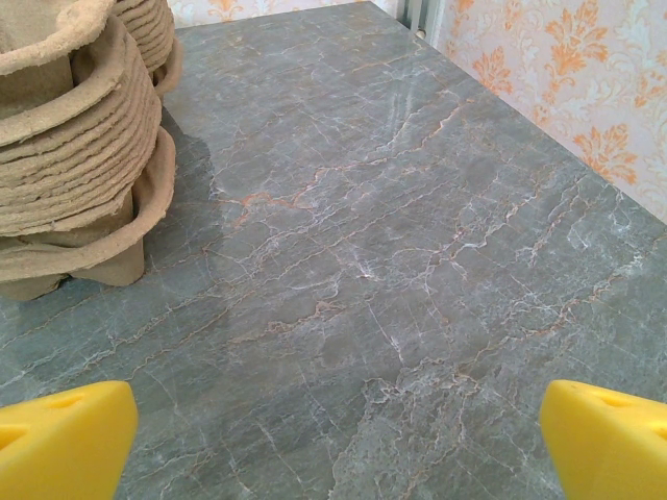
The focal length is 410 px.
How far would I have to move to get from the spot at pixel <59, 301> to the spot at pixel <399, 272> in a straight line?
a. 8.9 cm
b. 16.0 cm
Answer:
b. 16.0 cm
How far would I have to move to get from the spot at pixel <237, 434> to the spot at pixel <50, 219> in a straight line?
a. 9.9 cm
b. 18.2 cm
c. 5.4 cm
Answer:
a. 9.9 cm
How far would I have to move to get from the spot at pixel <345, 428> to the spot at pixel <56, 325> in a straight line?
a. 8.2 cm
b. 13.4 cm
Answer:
b. 13.4 cm
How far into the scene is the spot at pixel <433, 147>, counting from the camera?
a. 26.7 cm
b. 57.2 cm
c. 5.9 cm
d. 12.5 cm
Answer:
a. 26.7 cm
